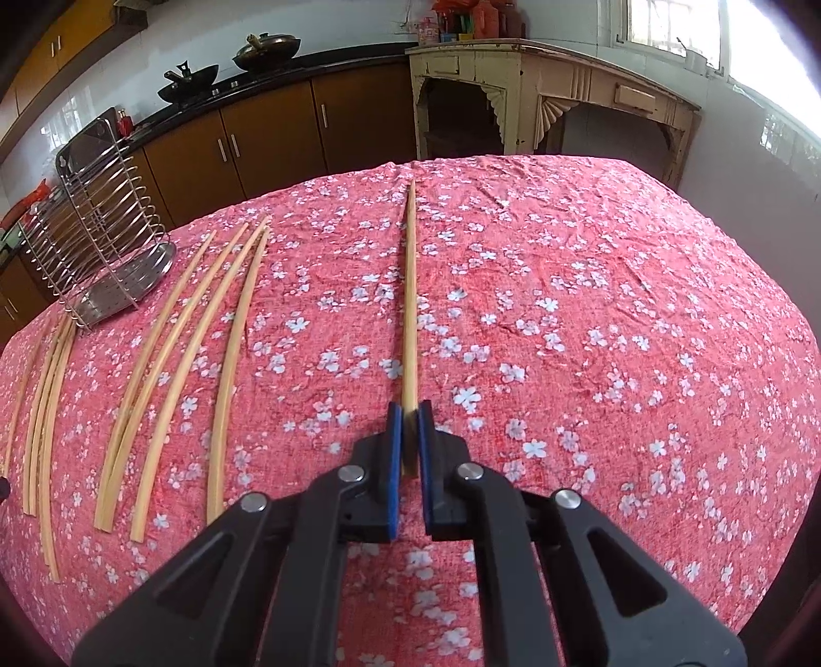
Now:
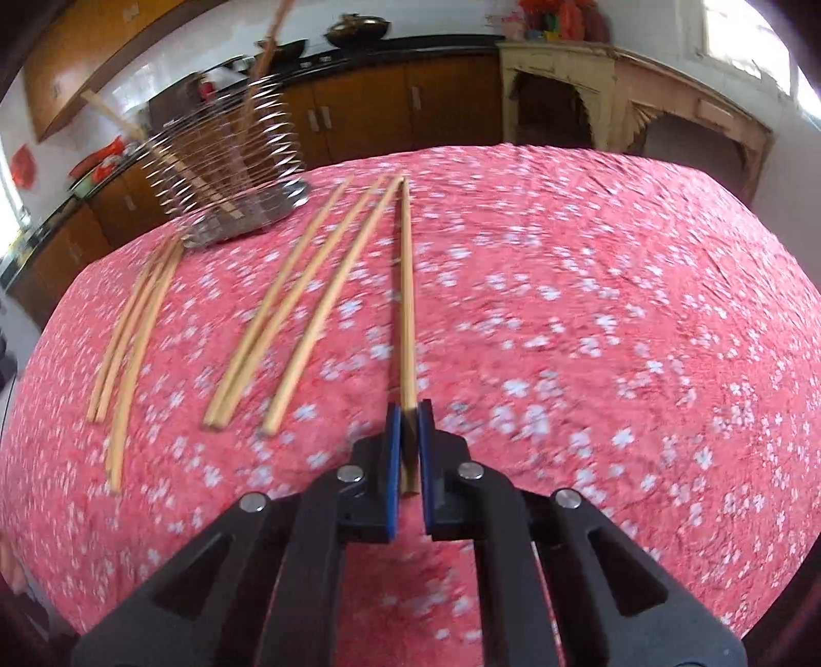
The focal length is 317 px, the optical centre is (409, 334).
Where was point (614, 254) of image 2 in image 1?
[492, 292]
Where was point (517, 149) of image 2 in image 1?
[399, 168]
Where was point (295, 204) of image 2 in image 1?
[162, 272]
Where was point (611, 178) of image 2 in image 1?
[506, 186]
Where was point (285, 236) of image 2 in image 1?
[149, 315]
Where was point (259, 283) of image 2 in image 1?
[124, 375]
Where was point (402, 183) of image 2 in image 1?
[261, 235]
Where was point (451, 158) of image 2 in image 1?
[320, 192]
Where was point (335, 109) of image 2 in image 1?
[243, 135]
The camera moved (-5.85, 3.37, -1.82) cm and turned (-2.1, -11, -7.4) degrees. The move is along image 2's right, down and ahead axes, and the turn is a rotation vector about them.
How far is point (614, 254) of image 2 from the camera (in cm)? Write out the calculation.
In image 1: (492, 292)
Lens distortion: too large to triangulate
Depth by eye ≈ 17.7 cm
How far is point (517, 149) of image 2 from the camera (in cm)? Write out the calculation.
In image 1: (399, 168)
Lens distortion: too large to triangulate
Depth by eye ≈ 31.0 cm
